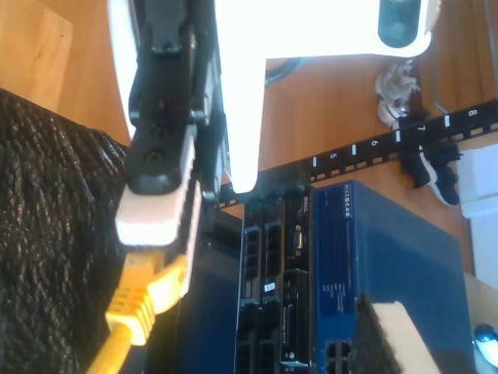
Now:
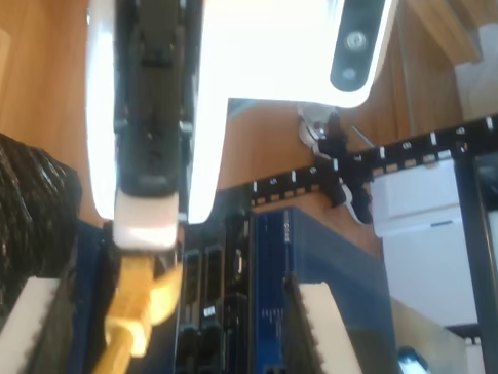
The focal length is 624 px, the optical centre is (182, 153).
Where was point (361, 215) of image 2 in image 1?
[447, 195]
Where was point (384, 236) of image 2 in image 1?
[472, 217]
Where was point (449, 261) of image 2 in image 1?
out of view
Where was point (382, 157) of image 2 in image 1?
[447, 126]
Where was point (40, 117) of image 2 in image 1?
[113, 106]
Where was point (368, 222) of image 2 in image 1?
[454, 203]
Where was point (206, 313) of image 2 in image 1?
[267, 289]
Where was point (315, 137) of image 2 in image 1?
[396, 116]
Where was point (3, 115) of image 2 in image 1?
[77, 105]
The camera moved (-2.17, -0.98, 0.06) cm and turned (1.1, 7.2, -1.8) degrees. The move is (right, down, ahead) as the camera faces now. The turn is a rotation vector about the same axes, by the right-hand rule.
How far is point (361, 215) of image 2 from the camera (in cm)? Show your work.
Match in image 1: (447, 195)
Lens distortion: small
With the camera's turn undone = (447, 195) rotated by (-1.1, -7.2, 1.8) degrees = (357, 212)
Parallax in x = 357 − 361 = -4 px, too small to triangulate
Estimated depth ≈ 311.6 cm
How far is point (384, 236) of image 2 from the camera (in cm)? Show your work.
Match in image 1: (472, 217)
Lens distortion: small
With the camera's turn undone = (472, 217) rotated by (-1.1, -7.2, 1.8) degrees = (380, 233)
Parallax in x = 380 − 384 = -4 px, too small to triangulate
Estimated depth ≈ 315.4 cm
